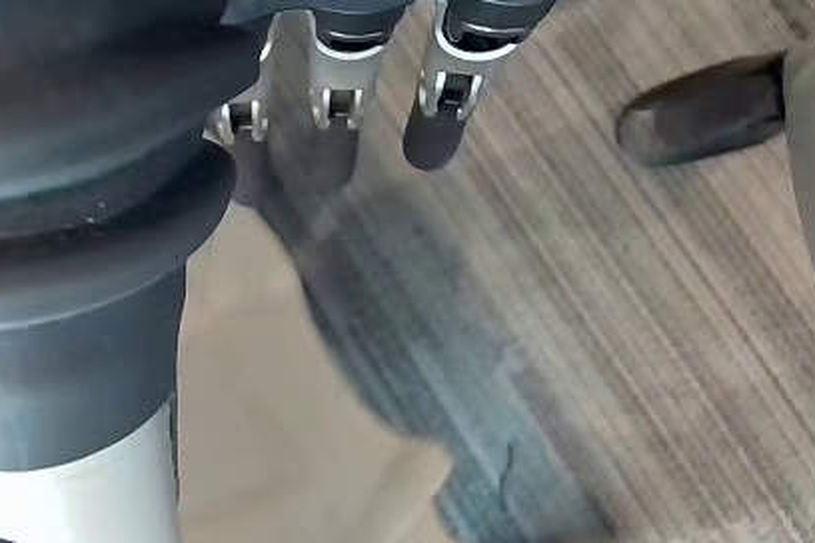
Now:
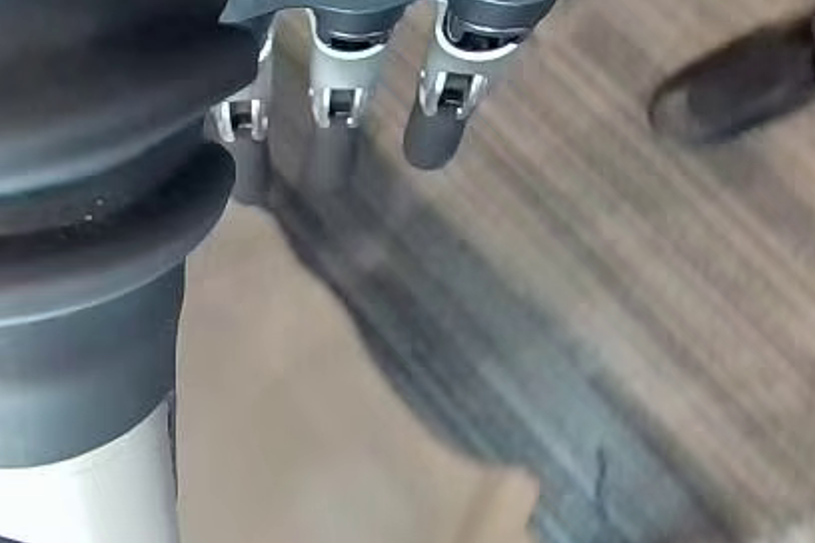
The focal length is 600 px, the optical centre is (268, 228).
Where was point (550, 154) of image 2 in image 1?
[517, 153]
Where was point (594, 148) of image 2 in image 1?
[559, 153]
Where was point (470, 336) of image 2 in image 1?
[409, 320]
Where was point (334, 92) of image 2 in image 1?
on the gripper
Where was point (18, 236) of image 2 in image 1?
on the gripper
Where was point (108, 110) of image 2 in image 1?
on the gripper
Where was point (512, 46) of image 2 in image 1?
on the gripper
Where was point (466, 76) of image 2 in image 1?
on the gripper
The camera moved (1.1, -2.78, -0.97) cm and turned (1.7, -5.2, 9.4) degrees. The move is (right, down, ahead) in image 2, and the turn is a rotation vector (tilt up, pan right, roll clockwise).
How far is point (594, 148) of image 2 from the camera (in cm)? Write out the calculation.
Same point in image 1: (559, 153)
Lens distortion: small
Corrected for the turn = (559, 153) rotated by (-1.7, 5.2, -9.4) degrees = (612, 115)
Shift in y = 115 − 148 = -33 px
Pixels from centre = 115 − 228 = -113 px
Depth = (focal length × move down − pixels from centre × move ahead) ÷ shift = (600 × (-2.78) − (-113) × (-0.97)) ÷ (-33) = (-1668 − 109.61) ÷ (-33) = -1777.61 ÷ (-33) = 53.9 cm
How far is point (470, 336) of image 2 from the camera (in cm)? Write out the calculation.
Same point in image 1: (409, 320)
Lens distortion: small
Corrected for the turn = (409, 320) rotated by (-1.7, 5.2, -9.4) degrees = (484, 311)
Shift in y = 311 − 336 = -25 px
Pixels from centre = 311 − 228 = 83 px
Depth = (focal length × move down − pixels from centre × move ahead) ÷ shift = (600 × (-2.78) − 83 × (-0.97)) ÷ (-25) = (-1668 − (-80.51)) ÷ (-25) = -1587.49 ÷ (-25) = 63.5 cm
